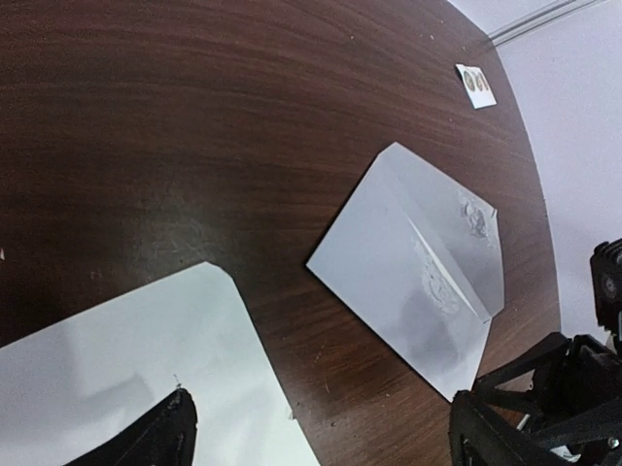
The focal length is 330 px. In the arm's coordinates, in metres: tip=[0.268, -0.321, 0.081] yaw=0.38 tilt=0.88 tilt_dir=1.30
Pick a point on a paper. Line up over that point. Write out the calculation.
Paper: at (409, 252)
Spot straight below the gripper: (235, 376)
Error right in the image ≈ 0.132 m
Error up in the image ≈ 0.079 m
Image right, in the arm's axes = (cos(yaw), sin(yaw)) = (cos(0.38), sin(0.38)) = (0.929, 0.371)
Image up, in the arm's axes = (-sin(yaw), cos(yaw)) = (-0.371, 0.929)
Move = error right × image right + error up × image up = 0.132 × (0.929, 0.371) + 0.079 × (-0.371, 0.929) = (0.093, 0.122) m
New position = tip + move = (0.268, -0.321) + (0.093, 0.122) = (0.361, -0.199) m
Length of the move = √(0.093² + 0.122²) = 0.153 m
Lined up already (within 0.02 m)? 0.153 ≥ 0.02, so no
